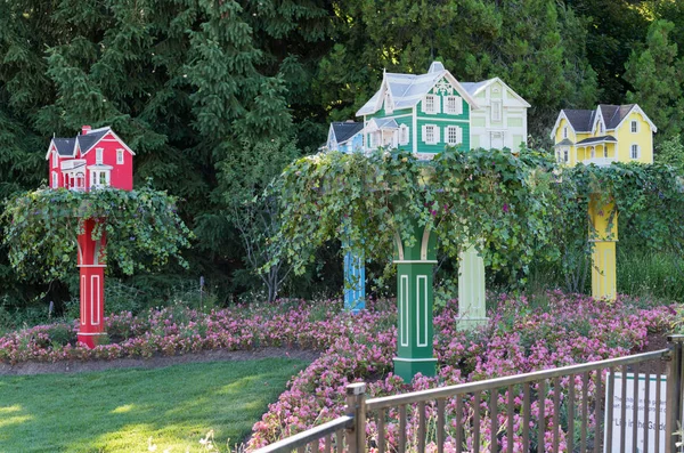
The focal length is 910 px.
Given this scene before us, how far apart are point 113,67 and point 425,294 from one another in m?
9.79

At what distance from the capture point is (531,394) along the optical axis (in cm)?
773

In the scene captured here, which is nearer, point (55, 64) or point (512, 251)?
point (512, 251)

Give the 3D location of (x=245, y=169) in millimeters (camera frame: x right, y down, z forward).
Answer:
(-1631, -965, 15336)

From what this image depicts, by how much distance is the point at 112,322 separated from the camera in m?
13.1

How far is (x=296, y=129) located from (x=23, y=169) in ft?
16.6

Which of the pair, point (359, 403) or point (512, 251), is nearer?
point (359, 403)

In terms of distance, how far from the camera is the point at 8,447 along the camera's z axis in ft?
23.6

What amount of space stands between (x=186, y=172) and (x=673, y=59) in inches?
395

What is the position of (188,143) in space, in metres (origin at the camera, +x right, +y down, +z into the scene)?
(-3.12, -1.69, 18.42)

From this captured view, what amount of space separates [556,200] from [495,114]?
200cm

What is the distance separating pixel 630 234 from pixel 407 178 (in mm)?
7705

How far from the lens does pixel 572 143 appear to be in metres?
13.6

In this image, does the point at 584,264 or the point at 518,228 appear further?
the point at 584,264

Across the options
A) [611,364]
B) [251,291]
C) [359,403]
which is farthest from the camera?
[251,291]

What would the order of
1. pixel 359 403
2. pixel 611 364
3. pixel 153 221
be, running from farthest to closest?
1. pixel 153 221
2. pixel 611 364
3. pixel 359 403

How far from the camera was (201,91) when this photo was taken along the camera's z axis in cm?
1587

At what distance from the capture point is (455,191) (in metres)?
8.16

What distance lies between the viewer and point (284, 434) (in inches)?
264

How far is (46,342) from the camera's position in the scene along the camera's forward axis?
1246 cm

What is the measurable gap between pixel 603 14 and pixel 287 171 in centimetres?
1483

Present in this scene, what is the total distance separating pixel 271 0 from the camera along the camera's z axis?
17141 mm

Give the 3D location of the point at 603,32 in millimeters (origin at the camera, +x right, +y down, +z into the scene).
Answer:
(6278, -4650, 21734)
